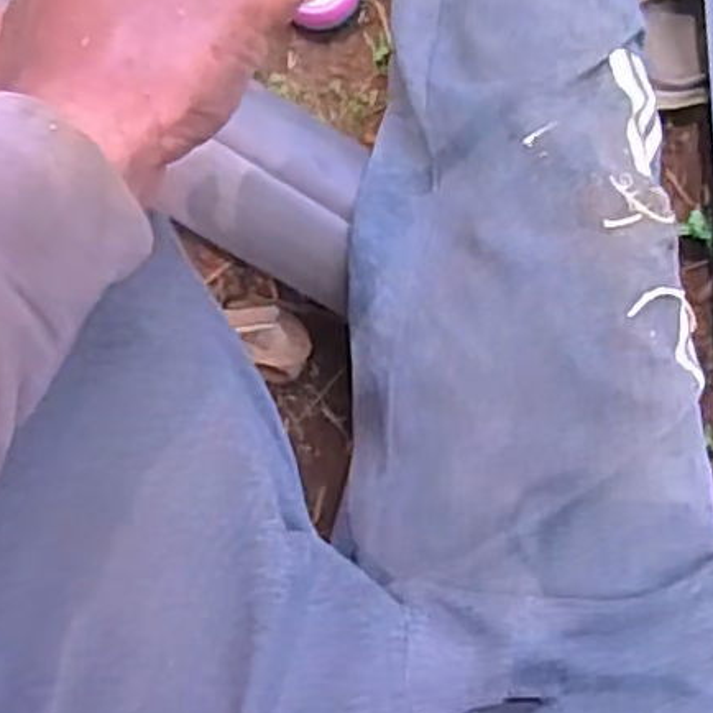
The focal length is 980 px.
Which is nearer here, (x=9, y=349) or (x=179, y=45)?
(x=9, y=349)

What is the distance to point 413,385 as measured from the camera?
505mm

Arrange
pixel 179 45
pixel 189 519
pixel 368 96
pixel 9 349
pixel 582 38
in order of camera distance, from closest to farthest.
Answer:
pixel 9 349
pixel 179 45
pixel 189 519
pixel 582 38
pixel 368 96

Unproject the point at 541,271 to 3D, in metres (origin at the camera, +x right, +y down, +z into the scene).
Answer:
(0.091, -0.042, 0.476)

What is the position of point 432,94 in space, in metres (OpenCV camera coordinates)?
(0.046, -0.155, 0.575)

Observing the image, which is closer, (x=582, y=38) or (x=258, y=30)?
(x=258, y=30)

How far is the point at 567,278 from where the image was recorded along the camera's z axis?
468 millimetres

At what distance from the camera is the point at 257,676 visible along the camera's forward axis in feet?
1.275

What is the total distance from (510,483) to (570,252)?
117mm

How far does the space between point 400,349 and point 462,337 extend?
0.145ft

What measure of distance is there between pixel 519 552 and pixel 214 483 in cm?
14.7

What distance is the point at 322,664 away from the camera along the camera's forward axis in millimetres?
410

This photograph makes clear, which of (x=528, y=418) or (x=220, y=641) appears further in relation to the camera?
(x=528, y=418)

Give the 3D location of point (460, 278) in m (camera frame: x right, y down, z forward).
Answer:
(0.055, -0.041, 0.508)

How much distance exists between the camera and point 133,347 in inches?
14.92

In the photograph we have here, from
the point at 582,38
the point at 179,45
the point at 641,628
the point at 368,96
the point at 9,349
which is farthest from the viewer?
the point at 368,96

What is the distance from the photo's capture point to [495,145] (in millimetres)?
515

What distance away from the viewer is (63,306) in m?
0.289

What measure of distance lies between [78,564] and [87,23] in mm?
181

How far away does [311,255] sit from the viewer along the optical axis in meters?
0.582

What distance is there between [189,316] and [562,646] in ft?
0.709

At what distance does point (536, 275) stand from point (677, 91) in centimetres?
24.8

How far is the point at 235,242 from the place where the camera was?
587 mm
